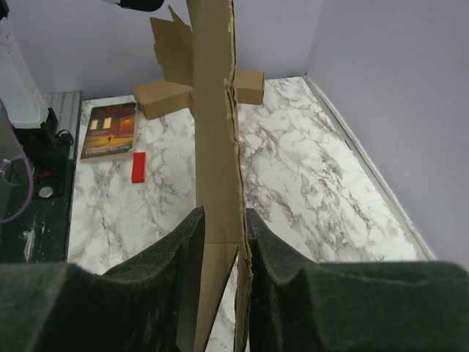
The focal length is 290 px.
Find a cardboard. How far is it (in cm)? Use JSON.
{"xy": [160, 98], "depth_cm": 79.5}
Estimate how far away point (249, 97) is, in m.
0.862
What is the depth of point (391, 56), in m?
0.646
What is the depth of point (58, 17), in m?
0.714
